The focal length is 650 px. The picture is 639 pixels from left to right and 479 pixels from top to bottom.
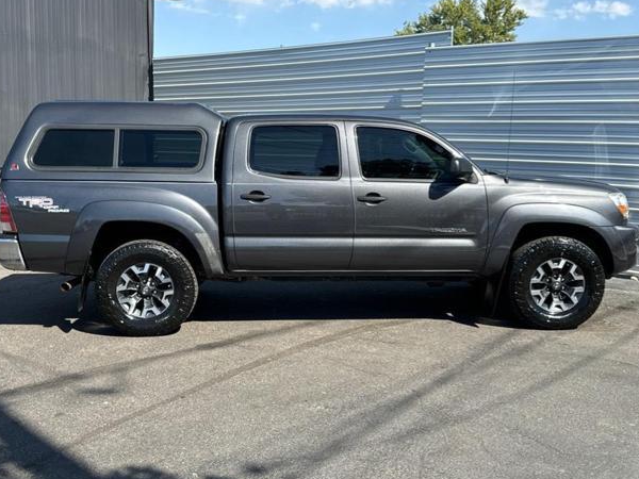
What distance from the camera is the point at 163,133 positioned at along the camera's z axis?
5.88m

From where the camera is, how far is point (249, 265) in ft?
19.3

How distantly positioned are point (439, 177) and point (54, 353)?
3641 mm

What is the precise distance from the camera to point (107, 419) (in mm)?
4068

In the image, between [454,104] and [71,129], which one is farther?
[454,104]

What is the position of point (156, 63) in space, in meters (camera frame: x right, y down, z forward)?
(-3.49, -3.76, 13.94)

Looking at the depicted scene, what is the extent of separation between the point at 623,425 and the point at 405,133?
122 inches

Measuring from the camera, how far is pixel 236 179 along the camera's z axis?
577 cm

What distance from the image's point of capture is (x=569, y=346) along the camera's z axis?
568cm

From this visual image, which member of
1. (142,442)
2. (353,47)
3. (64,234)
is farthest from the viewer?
(353,47)

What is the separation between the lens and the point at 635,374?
5057mm

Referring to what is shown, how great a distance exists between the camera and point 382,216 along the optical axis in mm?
5831

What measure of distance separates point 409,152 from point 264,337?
214cm

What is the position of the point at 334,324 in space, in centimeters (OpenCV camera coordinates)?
(15, 82, 631)

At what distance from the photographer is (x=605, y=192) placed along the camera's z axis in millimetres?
6069

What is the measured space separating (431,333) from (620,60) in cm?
522

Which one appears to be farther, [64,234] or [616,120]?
[616,120]

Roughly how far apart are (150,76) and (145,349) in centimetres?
988

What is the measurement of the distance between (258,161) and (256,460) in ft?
9.87

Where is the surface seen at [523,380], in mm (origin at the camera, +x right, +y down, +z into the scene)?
(1504, 1041, 4819)

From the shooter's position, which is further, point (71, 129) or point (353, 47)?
point (353, 47)

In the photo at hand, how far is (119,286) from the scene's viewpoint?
5736 mm

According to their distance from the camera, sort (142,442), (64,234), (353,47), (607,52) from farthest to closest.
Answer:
(353,47)
(607,52)
(64,234)
(142,442)
